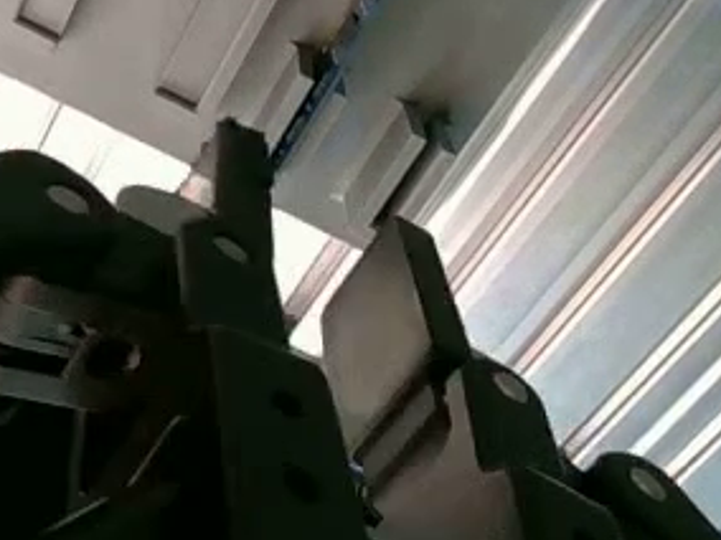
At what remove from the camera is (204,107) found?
0.939 feet

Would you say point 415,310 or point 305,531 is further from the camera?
point 415,310

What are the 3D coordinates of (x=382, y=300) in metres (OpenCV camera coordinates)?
(0.003, 0.005, 0.155)

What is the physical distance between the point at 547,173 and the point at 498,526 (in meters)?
0.231

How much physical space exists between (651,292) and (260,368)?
274 mm

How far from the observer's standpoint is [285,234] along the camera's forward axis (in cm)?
32.7

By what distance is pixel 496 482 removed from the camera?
108 millimetres

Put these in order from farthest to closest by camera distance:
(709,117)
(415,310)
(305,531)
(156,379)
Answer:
(709,117) > (415,310) > (156,379) > (305,531)

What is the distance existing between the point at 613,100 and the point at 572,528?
231 millimetres

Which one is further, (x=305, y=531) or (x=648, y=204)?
(x=648, y=204)

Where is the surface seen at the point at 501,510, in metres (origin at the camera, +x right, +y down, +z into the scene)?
(0.014, 0.025, 0.104)

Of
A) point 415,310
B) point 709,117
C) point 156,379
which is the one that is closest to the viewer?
point 156,379

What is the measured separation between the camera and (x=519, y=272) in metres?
0.341

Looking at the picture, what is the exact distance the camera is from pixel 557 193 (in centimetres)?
32.7

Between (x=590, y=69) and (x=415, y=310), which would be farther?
(x=590, y=69)

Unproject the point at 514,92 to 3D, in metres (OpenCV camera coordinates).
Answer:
(0.045, -0.053, 0.308)

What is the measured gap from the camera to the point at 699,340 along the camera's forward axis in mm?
360

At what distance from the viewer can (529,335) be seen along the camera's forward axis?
13.97 inches

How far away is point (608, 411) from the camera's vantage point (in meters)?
0.374

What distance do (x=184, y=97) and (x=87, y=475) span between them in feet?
0.640

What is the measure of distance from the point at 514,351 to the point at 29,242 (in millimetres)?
272

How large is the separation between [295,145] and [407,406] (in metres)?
0.158

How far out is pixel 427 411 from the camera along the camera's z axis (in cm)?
13.1
